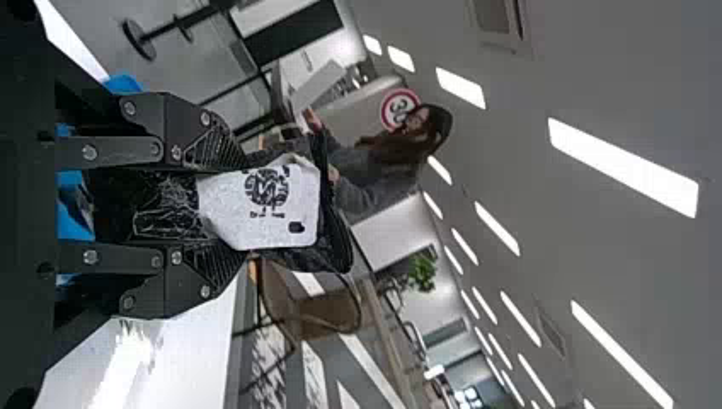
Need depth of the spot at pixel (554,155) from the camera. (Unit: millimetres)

Somewhere near 3319 millimetres.

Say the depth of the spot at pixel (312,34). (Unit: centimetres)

Looks like 750.3 centimetres.

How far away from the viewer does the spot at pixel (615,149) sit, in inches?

It's 97.3 inches away.

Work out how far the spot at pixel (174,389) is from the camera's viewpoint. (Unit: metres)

0.447 metres from the camera.

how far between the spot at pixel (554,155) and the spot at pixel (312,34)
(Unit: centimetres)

Around 585.5 centimetres.

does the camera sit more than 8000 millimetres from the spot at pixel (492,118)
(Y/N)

N

